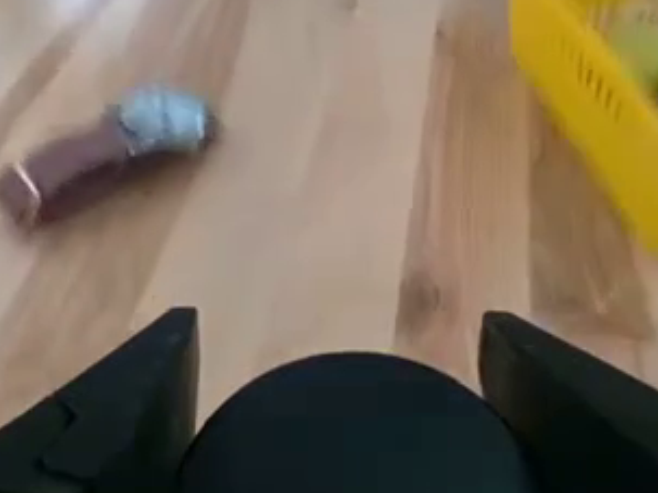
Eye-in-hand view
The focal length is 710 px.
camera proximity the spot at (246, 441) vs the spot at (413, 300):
the spot at (246, 441)
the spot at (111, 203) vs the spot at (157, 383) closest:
the spot at (157, 383)
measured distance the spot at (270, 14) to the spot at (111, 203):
14.6 cm
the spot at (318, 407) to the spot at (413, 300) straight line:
16.4 cm
